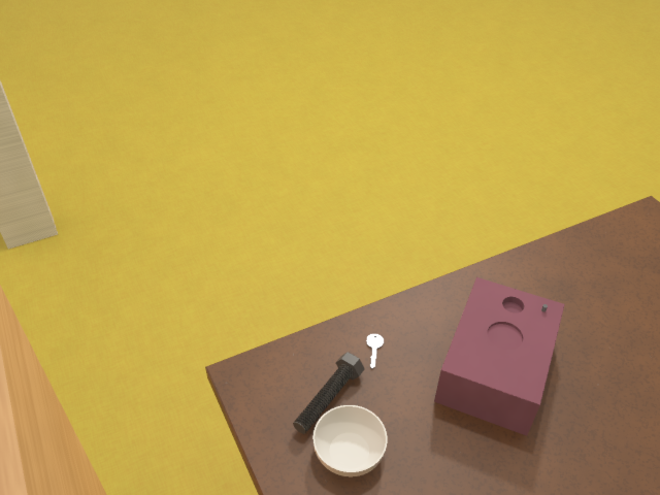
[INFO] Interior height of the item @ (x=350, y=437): 30mm
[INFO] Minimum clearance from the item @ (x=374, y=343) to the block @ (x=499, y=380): 85mm
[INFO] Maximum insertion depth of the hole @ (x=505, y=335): 5mm
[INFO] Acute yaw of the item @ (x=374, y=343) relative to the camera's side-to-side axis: 82°
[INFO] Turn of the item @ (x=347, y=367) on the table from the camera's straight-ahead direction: 34°
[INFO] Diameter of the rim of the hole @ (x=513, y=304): 27mm
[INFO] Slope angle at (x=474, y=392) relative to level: 90°
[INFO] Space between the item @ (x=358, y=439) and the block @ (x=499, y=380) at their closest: 84mm
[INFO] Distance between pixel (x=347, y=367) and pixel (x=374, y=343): 69mm
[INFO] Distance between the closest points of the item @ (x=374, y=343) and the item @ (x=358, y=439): 81mm
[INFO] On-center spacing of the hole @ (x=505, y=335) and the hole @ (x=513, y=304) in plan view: 53mm
